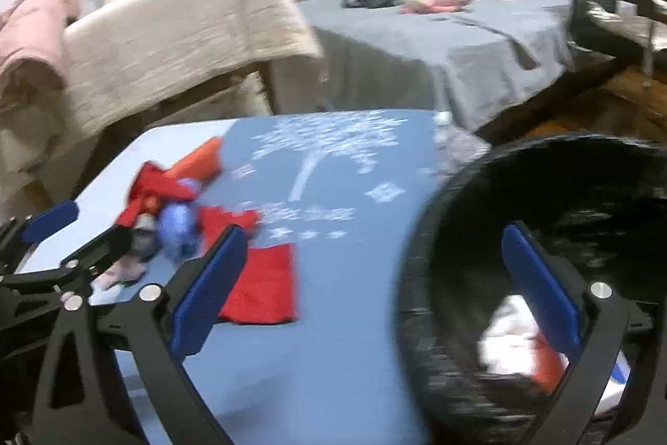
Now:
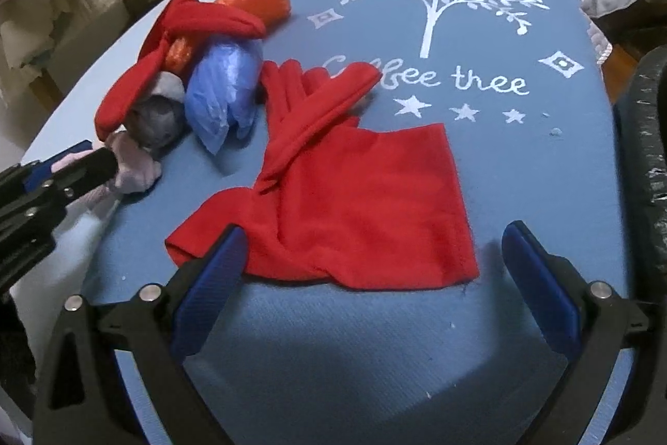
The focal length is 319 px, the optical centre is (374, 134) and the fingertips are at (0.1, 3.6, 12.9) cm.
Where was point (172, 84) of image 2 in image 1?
[149, 221]
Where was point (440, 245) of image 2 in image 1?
[278, 303]
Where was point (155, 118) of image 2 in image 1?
[139, 240]
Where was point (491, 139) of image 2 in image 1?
[323, 249]
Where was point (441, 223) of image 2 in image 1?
[282, 294]
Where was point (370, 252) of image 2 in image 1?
[249, 307]
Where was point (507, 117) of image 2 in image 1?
[334, 235]
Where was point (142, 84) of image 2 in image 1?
[131, 221]
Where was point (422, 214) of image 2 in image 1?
[274, 289]
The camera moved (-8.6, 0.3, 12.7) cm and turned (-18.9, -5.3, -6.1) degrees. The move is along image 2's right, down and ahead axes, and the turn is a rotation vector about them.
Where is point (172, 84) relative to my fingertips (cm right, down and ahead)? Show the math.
In image 1: (149, 221)
Lens distortion: too large to triangulate
Depth ≈ 15.8 cm
Right of the camera ≈ -11.9 cm
Down from the camera ≈ -2.9 cm
From the fingertips = (right, down, depth) − fingertips = (-11.9, -2.9, 15.8) − (0.1, 3.6, 12.9) = (-12.0, -6.5, 2.9) cm
If I closed now, would that point be between the fingertips? no
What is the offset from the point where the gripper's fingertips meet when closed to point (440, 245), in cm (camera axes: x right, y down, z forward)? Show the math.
In image 1: (278, 303)
Lens distortion: too large to triangulate
Depth ≈ 11.4 cm
Right of the camera ≈ 2.5 cm
Down from the camera ≈ 4.2 cm
From the fingertips = (right, down, depth) − fingertips = (2.5, 4.2, 11.4) − (0.1, 3.6, 12.9) = (2.4, 0.6, -1.5) cm
If I closed now, would that point be between the fingertips? maybe
